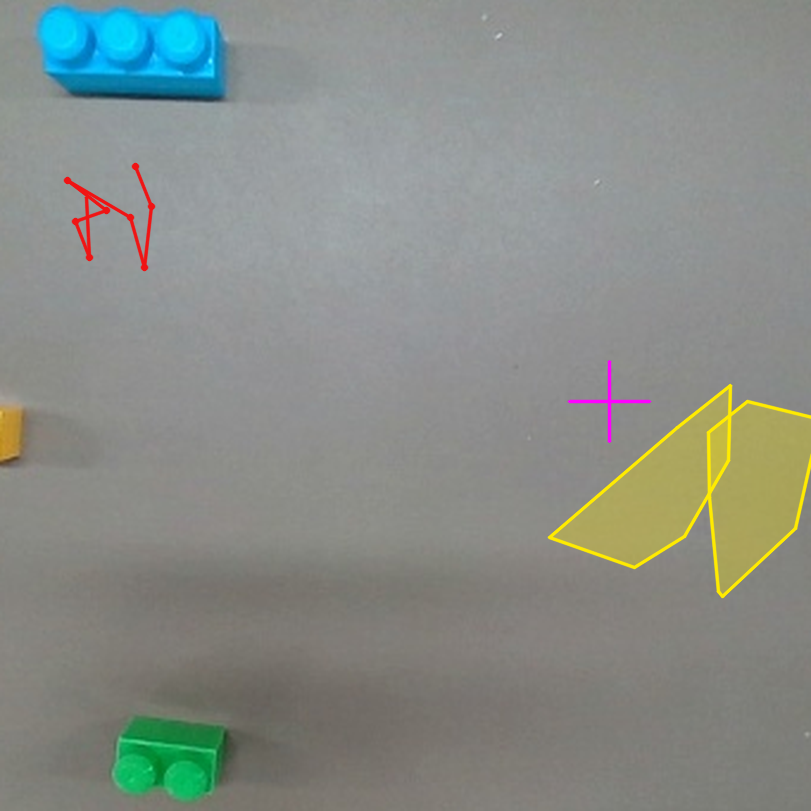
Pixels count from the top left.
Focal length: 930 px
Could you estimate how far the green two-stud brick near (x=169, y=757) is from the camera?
57.9 centimeters
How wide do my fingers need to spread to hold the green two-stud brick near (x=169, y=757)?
6.8 centimeters
